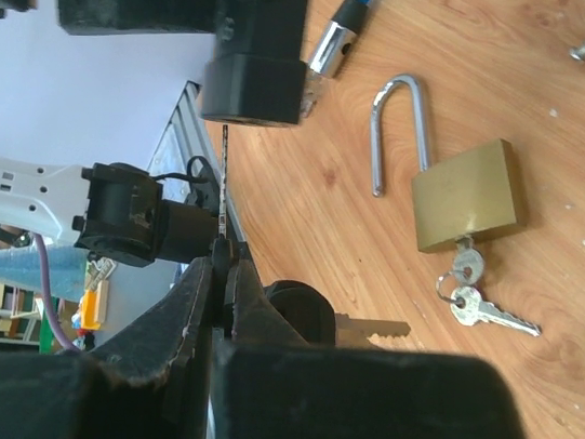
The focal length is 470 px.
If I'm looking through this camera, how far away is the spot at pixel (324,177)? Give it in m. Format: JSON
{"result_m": 0.371}

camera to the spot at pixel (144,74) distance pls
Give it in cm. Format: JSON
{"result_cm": 66.4}

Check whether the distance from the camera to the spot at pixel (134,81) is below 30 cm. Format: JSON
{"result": false}

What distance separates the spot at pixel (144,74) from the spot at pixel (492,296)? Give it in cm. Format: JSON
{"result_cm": 58.6}

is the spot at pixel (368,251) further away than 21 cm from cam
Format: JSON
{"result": true}

